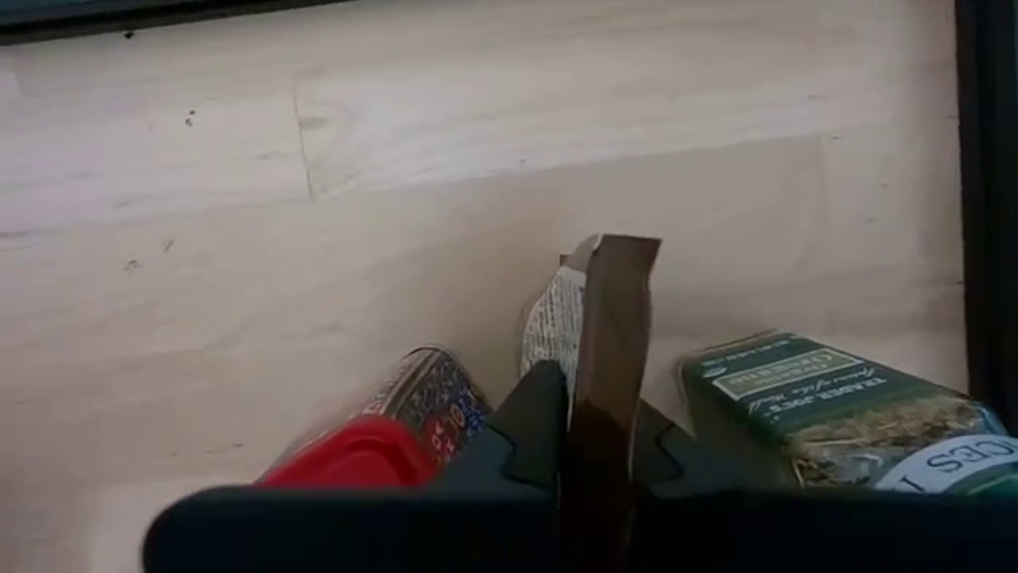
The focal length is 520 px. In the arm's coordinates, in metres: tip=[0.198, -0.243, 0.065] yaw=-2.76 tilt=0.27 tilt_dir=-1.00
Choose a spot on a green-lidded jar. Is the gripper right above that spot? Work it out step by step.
Green-lidded jar: pixel (824, 419)
Spot straight below the gripper: (551, 322)
Gap right in the image ≈ 0.057 m
Gap up in the image ≈ -0.010 m
Image right, in the arm's axes = (cos(yaw), sin(yaw)) = (cos(-2.76), sin(-2.76)) = (-0.928, -0.372)
Image up, in the arm's axes = (-sin(yaw), cos(yaw)) = (0.372, -0.928)
Move = gap right * image right + gap up * image up = 0.057 * (-0.928, -0.372) + (-0.010) * (0.372, -0.928) = (-0.057, -0.012) m
New position = tip + move = (0.198, -0.243) + (-0.057, -0.012) = (0.141, -0.255) m
Distance to move = sqrt((-0.057)^2 + (-0.012)^2) = 0.058 m
Lined up (within 0.02 m)? 0.058 >= 0.02, so no
